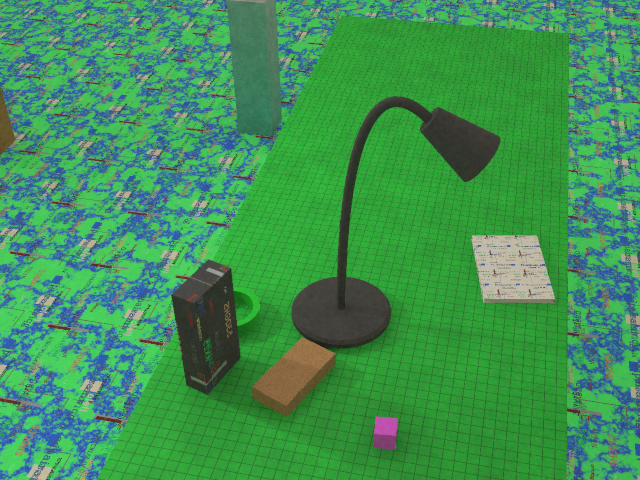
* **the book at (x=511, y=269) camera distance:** 1.4 m
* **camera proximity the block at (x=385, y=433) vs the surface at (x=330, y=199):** the block at (x=385, y=433)
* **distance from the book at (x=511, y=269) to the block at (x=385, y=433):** 0.4 m
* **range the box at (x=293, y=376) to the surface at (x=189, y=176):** 2.2 m
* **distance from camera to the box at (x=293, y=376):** 1.2 m
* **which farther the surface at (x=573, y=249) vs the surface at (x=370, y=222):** the surface at (x=573, y=249)
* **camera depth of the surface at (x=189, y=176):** 3.3 m
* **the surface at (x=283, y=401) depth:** 1.2 m
